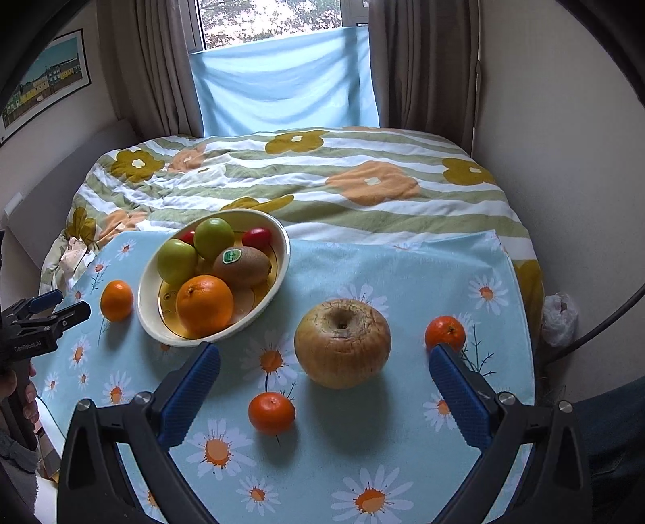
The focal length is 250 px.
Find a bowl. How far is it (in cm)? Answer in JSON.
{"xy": [151, 295], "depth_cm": 25.3}
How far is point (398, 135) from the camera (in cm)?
92.9
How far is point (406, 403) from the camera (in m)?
0.179
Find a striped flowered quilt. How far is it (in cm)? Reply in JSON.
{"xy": [359, 184], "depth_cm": 70.0}
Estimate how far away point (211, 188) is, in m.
0.813
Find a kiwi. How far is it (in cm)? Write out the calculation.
Location: (245, 266)
Edge pixels: (241, 246), (241, 287)
Apparent size = 287 - 246 = 41 px
Actual size ≈ 4.2 cm
Depth = focal length × actual size / apparent size = 250 × 4.2 / 41 = 25.6 cm
